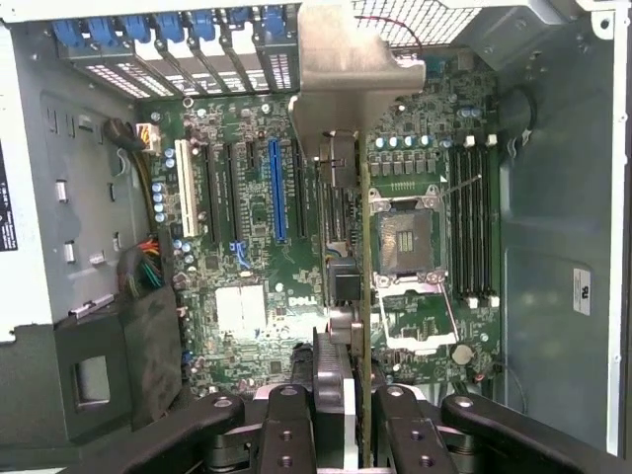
- additional distance the green motherboard near (281, 265) beyond the spot at (557, 279): 3.1 inches
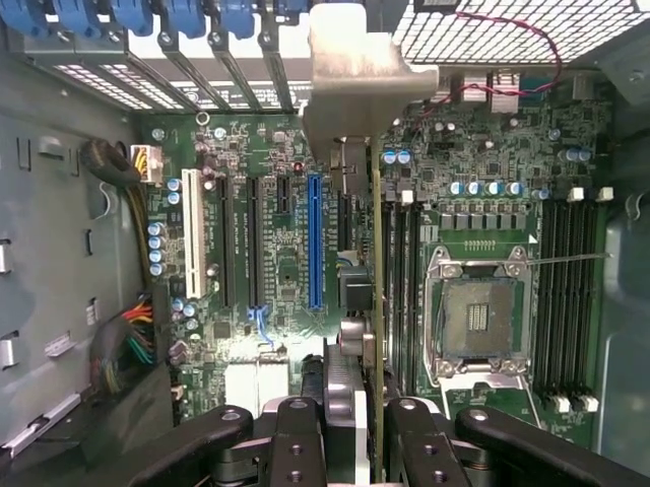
- additional distance the green motherboard near (275, 202) beyond the spot at (517, 57): 2.1 inches
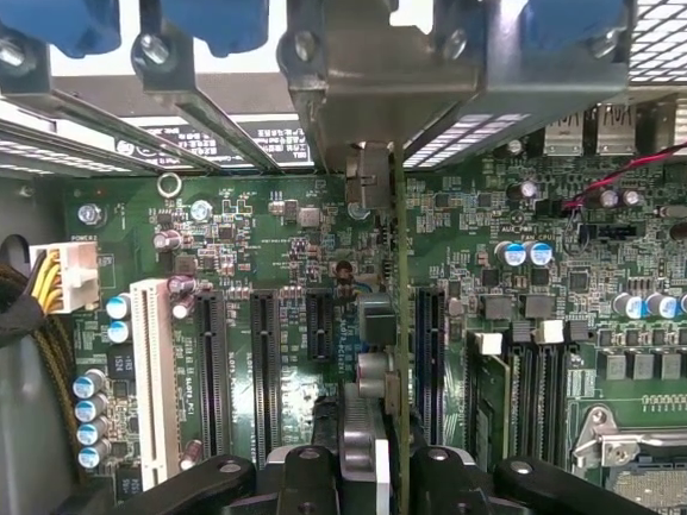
- additional distance the spot at (77, 199) beyond the spot at (373, 504): 2.7 inches
